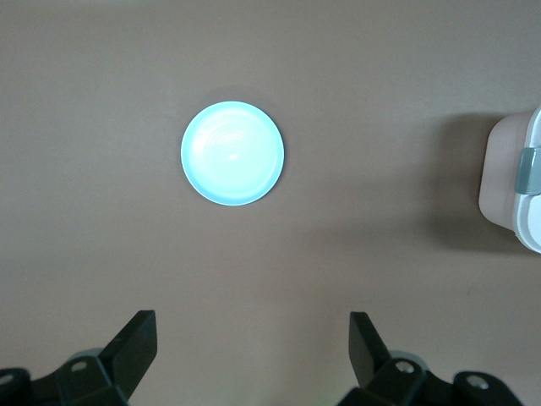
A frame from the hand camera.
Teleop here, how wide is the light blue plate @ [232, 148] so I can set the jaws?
18.6 cm.
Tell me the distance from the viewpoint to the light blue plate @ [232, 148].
60.1 cm.
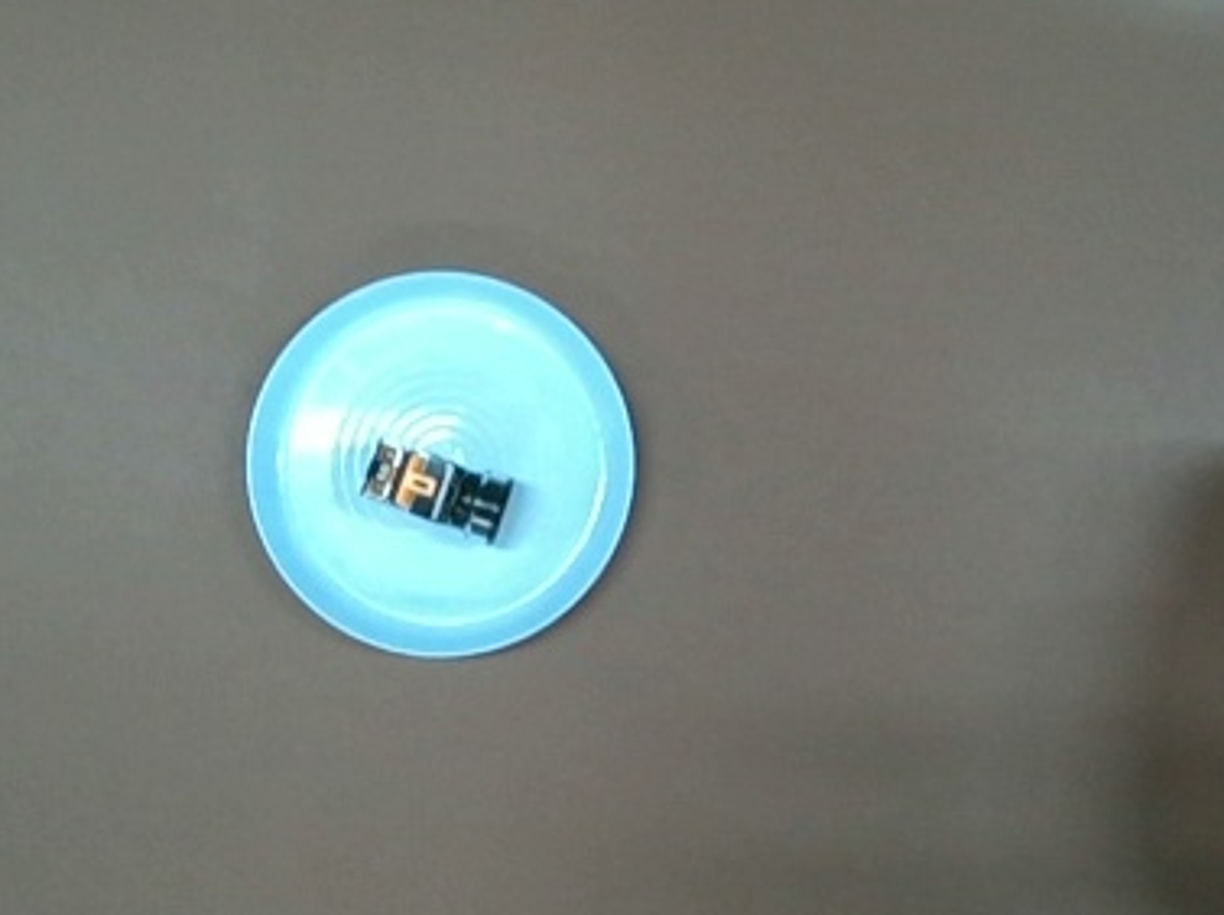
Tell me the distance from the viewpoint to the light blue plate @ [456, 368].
62.2 cm.
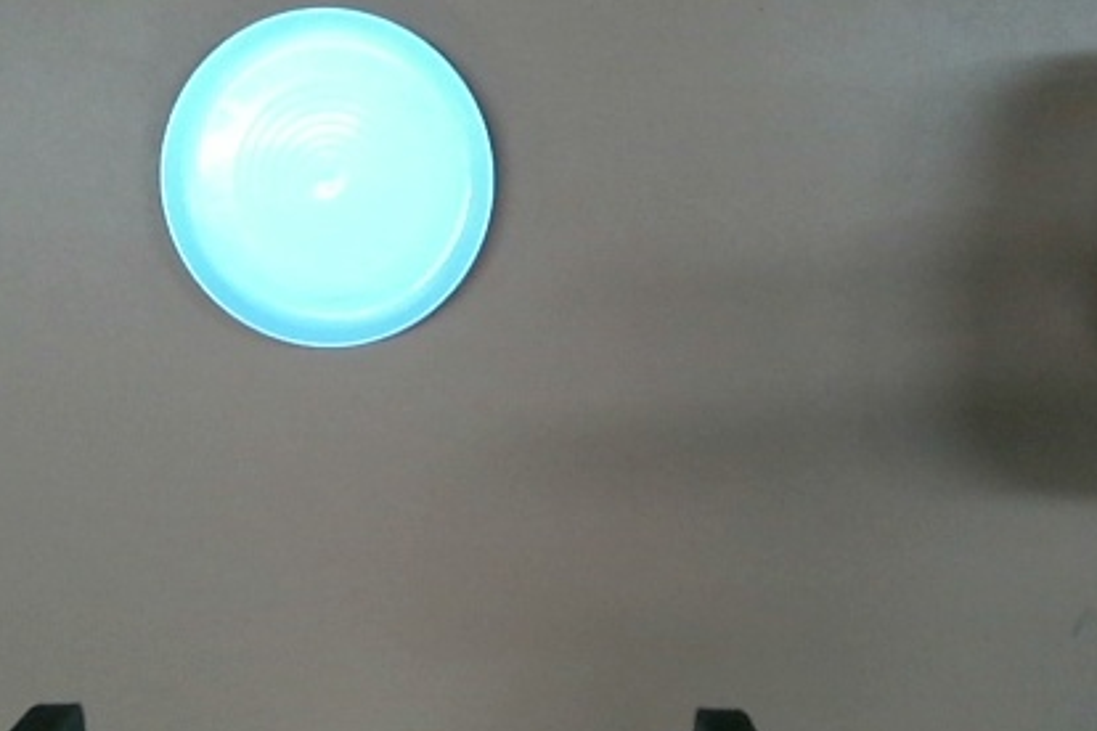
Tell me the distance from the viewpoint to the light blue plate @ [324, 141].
58.0 cm.
